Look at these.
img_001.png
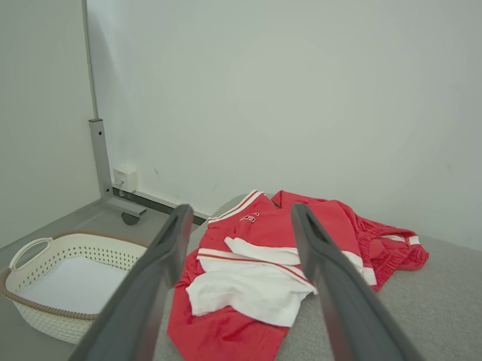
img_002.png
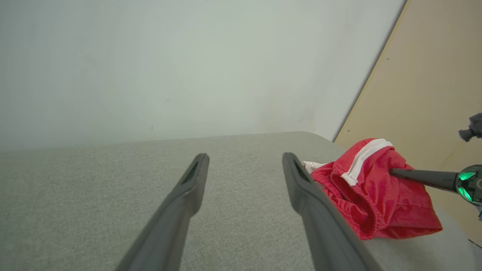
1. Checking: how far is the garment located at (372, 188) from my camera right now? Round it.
10 inches
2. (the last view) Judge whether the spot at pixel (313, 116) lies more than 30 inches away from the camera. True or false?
true
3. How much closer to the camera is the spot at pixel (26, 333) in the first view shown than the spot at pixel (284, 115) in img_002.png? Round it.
18 inches
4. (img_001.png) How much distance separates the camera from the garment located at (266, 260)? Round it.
11 inches
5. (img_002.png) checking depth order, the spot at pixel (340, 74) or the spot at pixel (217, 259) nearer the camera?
the spot at pixel (217, 259)
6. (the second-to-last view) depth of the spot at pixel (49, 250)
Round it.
23 inches
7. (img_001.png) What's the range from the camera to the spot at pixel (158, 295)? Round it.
3 inches
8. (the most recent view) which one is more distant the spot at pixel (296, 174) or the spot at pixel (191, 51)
the spot at pixel (191, 51)
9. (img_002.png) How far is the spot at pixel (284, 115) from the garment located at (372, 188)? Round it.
27 inches
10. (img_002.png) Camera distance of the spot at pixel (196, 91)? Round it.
24 inches
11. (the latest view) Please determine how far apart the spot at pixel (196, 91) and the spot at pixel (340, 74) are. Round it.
33 inches
